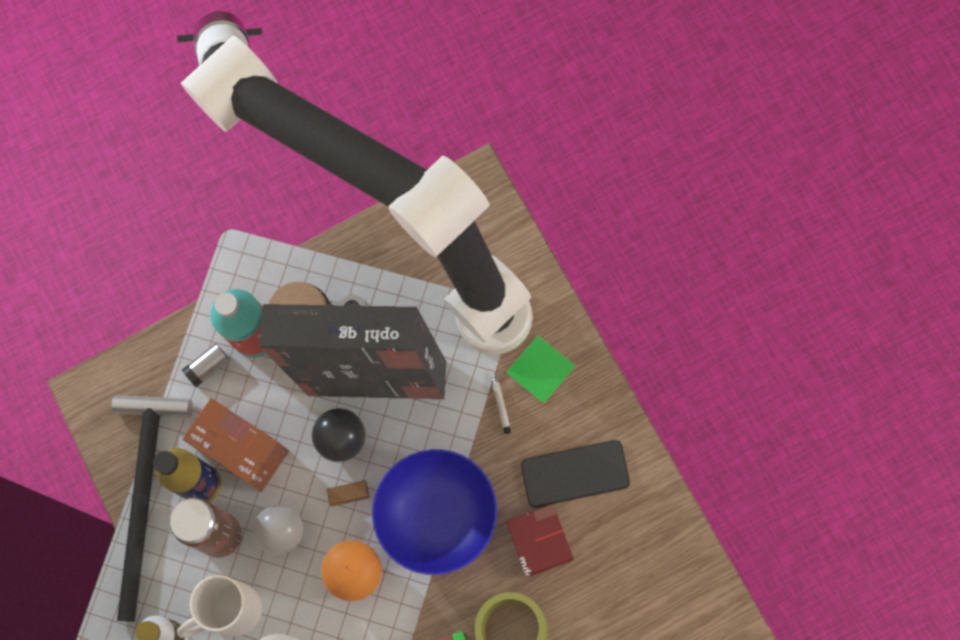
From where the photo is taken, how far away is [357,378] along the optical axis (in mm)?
2182

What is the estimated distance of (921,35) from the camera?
3257 mm

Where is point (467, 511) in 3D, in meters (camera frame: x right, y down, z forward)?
(-0.017, 0.262, 2.237)

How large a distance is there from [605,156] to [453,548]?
125.2cm

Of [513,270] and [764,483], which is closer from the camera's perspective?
[513,270]

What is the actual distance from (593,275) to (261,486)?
3.674 feet

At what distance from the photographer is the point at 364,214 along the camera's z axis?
7.783 feet

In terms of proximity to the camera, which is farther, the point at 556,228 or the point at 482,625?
the point at 556,228

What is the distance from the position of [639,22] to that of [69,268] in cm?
126.2

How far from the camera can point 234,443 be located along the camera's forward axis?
2232 mm

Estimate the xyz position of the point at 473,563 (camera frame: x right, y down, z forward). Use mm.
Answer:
(-9, 331, 2224)

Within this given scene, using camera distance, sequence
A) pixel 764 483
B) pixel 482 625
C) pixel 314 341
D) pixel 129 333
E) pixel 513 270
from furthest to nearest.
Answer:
pixel 129 333
pixel 764 483
pixel 513 270
pixel 482 625
pixel 314 341

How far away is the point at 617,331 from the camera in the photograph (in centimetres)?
316.8

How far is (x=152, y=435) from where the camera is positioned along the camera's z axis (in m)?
2.296

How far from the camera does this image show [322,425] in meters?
2.224

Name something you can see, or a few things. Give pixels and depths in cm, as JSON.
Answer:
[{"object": "box", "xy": [236, 444], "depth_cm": 223.1}, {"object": "battery", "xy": [205, 365], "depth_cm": 230.4}]

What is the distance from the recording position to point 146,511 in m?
2.274

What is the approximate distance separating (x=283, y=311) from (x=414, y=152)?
1.317m
